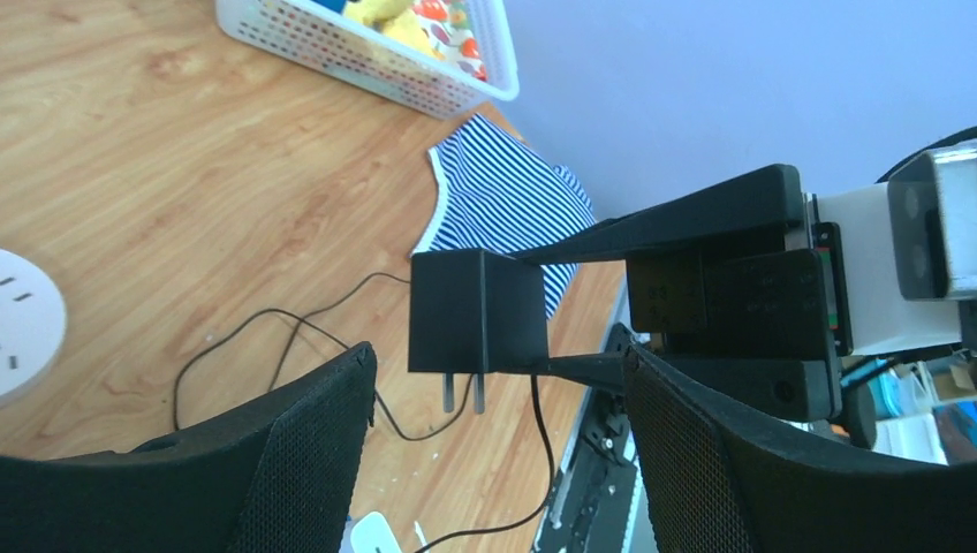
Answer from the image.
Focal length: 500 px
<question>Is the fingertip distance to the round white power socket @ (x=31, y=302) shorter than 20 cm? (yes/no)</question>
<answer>No.</answer>
